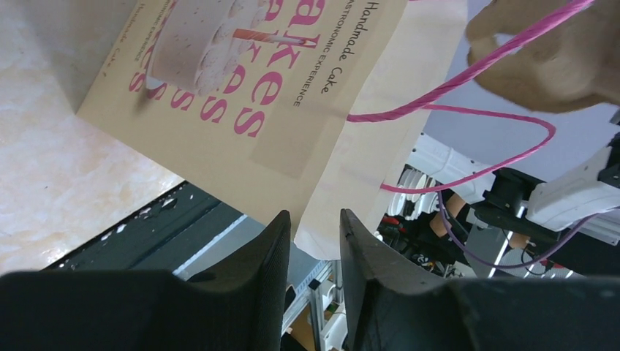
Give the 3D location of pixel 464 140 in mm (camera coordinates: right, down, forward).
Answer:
(383, -89, 806)

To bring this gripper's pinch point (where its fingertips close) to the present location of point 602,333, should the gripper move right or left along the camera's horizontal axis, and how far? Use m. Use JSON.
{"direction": "right", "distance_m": 0.027}

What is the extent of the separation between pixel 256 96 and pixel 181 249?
1.117 ft

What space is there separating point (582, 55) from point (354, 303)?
175 mm

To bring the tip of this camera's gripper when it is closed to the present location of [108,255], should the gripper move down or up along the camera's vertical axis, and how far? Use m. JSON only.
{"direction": "down", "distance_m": 0.074}

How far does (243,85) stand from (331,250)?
0.382 ft

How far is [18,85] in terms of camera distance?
253mm

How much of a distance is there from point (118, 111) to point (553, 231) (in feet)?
2.014

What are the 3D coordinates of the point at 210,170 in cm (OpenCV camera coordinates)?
(-6.3, -0.3, 18.9)

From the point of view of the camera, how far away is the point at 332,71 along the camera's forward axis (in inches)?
6.67

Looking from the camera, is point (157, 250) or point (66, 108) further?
point (157, 250)

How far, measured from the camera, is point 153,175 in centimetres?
37.9

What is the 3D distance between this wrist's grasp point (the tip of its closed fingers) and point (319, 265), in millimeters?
760

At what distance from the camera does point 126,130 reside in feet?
0.796

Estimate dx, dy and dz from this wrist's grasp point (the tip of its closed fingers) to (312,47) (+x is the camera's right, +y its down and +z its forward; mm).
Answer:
(-1, -93, 33)

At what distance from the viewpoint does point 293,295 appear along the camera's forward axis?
782mm

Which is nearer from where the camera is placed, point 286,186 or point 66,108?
point 286,186

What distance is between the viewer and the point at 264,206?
163 millimetres

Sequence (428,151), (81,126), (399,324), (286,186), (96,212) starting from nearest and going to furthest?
(399,324) < (286,186) < (81,126) < (96,212) < (428,151)

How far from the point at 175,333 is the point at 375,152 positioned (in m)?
0.239

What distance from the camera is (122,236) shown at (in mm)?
373

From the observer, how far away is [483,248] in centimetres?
106.0

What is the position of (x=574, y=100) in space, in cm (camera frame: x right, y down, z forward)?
(14.8, -4.3, 17.8)

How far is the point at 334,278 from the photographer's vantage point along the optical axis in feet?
3.242

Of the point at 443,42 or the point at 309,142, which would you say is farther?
the point at 443,42

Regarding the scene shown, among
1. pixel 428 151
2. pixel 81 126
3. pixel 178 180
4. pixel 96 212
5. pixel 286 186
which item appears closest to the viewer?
pixel 286 186

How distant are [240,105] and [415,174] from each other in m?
0.785
